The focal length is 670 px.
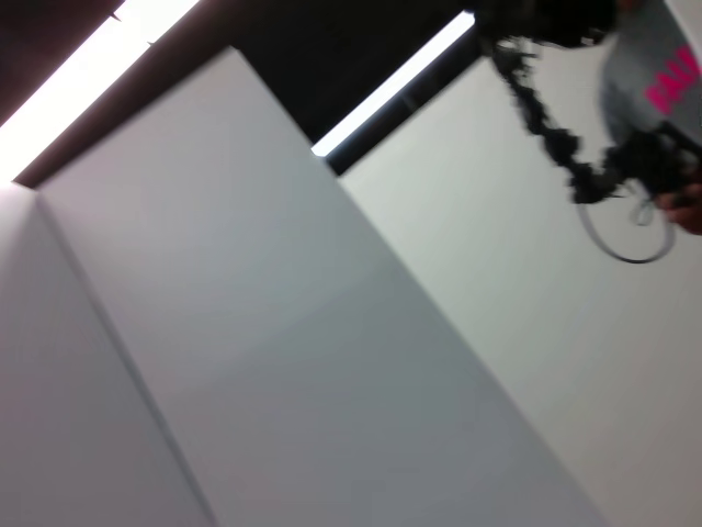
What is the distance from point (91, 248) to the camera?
3.089 ft

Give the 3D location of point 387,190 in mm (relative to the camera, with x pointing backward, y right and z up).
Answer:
(-2255, 149, 258)

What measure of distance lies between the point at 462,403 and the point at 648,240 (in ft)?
4.825

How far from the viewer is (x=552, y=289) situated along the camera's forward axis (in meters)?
1.994

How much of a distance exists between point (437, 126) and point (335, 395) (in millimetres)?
1646

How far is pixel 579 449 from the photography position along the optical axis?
1814 mm

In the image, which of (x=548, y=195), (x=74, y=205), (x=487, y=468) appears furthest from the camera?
(x=548, y=195)

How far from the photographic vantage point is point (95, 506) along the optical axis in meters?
0.696

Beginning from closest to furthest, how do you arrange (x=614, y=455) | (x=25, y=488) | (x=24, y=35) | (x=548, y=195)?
(x=25, y=488) → (x=614, y=455) → (x=548, y=195) → (x=24, y=35)

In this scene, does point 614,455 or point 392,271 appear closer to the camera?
point 392,271

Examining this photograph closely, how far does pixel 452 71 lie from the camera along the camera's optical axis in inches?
109.12

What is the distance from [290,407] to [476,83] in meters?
1.774

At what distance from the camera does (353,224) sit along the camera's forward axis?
0.883 meters

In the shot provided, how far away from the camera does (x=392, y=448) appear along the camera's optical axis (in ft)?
2.554

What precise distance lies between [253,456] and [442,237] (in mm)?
1437

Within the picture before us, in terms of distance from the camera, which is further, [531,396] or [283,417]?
[531,396]

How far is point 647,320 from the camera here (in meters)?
1.896

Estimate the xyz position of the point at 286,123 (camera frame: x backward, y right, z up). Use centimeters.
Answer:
(-96.4, -8.2, 20.7)

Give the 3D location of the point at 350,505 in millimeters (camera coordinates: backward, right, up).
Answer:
(-769, 8, -273)

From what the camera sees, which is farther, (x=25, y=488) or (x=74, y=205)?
(x=74, y=205)

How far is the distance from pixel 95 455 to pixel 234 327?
0.725 ft

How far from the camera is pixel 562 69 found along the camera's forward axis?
225.6 cm

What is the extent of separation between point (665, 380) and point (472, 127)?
990mm
